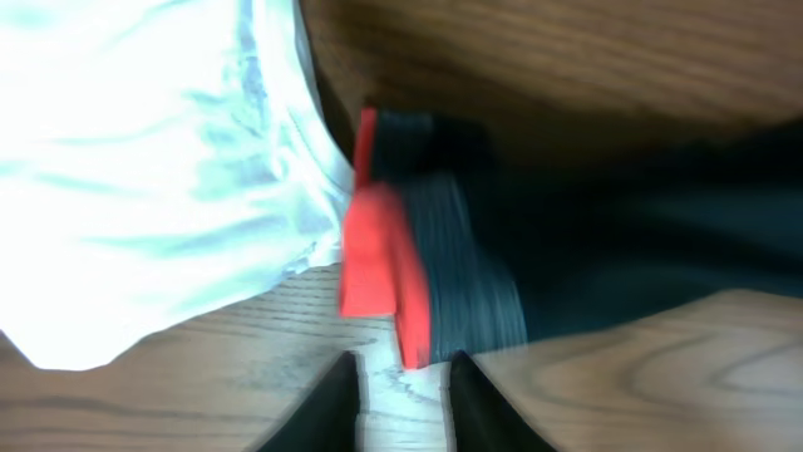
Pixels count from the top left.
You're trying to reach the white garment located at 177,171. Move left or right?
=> Left.
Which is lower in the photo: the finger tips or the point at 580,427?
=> The point at 580,427.
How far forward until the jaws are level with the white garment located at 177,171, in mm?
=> About 126 mm.
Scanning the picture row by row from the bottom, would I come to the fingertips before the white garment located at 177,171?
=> Yes.
